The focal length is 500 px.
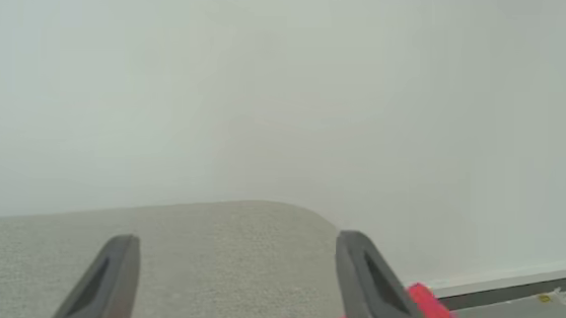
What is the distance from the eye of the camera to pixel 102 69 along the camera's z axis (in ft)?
1.79

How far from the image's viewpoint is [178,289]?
333mm

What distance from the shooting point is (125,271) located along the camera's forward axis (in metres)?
0.10

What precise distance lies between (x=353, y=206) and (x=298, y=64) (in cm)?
21.8

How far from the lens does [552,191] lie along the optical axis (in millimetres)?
850

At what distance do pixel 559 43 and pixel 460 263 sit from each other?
0.35m

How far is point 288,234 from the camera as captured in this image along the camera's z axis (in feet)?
1.47

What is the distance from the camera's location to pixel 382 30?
2.101ft

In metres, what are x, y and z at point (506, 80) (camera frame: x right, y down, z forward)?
(0.310, -0.106, 0.733)

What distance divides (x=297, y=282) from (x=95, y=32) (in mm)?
341

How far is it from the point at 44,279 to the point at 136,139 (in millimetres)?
284

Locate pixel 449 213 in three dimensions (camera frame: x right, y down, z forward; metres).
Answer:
(0.257, 0.084, 0.781)

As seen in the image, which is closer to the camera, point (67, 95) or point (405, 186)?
point (67, 95)

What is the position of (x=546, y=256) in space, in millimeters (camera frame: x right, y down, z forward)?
(472, 175, 902)

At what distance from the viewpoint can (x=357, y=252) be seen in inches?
4.14

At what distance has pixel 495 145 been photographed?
767 mm

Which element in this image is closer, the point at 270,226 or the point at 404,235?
the point at 270,226

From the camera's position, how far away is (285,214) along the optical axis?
48.6 cm

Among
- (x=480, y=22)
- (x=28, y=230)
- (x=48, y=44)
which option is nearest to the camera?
(x=28, y=230)

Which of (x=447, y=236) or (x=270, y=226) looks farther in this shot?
(x=447, y=236)

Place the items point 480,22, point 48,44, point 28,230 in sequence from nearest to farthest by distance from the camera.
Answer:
point 28,230
point 48,44
point 480,22

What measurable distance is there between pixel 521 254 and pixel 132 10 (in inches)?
29.03

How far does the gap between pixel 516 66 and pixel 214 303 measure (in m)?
0.59
